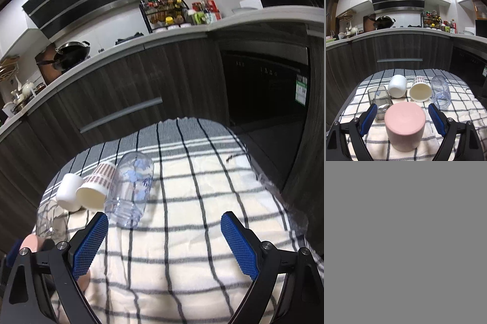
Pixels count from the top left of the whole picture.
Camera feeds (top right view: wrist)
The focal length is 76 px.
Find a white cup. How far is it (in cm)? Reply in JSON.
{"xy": [397, 85], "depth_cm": 24.5}
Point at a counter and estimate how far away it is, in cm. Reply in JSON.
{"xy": [403, 29], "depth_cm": 69.3}
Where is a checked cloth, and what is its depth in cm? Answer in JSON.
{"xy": [459, 117], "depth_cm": 17.9}
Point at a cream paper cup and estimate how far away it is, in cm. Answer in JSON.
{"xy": [420, 90], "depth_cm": 23.9}
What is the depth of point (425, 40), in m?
0.773
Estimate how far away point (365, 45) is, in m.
0.809
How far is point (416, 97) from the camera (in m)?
0.253
